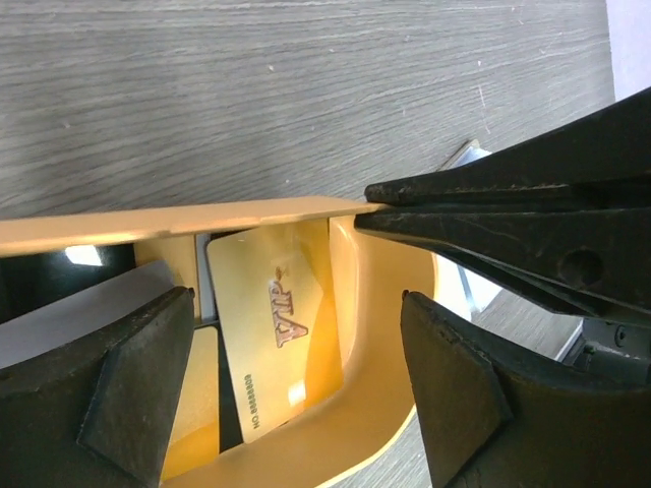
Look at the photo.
<question>Is the card @ (269, 259) found on the right side of the jaws from the camera's view? (yes/no)</question>
<answer>no</answer>
<question>How much approach distance remains between the fingertips and the card @ (269, 259)? Tell me briefly.</question>
<answer>0.022 m more.</answer>
